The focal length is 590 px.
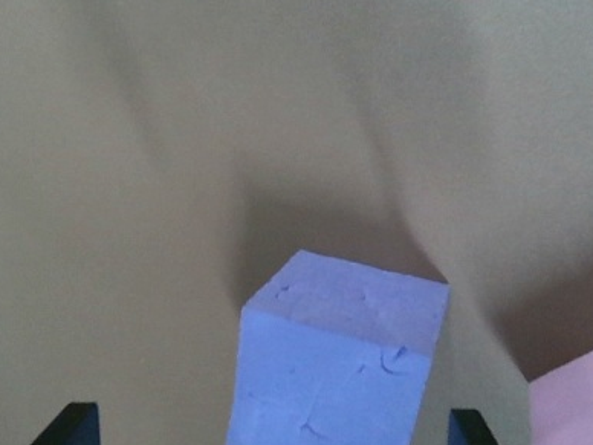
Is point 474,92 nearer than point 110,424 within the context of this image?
Yes

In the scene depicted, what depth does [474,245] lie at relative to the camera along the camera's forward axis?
22.2cm

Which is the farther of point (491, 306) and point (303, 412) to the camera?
point (491, 306)

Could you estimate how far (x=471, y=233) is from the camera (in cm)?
22.1

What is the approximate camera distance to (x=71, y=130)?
26.3 centimetres

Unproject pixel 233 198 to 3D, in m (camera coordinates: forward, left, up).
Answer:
(0.248, 0.026, 0.010)

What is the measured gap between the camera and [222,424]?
11.15 inches

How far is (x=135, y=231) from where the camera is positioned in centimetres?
26.7

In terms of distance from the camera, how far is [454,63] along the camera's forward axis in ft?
0.68

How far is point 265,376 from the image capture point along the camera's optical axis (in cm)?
19.6

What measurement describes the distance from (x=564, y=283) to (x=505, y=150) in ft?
0.18

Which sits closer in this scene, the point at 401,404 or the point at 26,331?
the point at 401,404

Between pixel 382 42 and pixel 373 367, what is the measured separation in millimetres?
114

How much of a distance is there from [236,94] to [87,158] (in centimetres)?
7.8

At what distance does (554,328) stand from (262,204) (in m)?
0.12

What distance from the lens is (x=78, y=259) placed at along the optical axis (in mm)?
282

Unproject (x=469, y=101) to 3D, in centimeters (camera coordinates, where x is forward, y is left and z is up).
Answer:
(20.8, -6.2, 4.3)

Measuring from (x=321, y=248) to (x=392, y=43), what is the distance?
0.08 meters

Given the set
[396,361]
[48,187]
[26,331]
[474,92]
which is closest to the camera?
[396,361]

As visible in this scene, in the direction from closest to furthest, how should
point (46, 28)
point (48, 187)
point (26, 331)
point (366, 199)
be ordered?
point (366, 199) → point (46, 28) → point (48, 187) → point (26, 331)

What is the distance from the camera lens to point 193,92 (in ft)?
0.79

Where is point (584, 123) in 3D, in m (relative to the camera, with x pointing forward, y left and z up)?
(0.198, -0.098, 0.034)
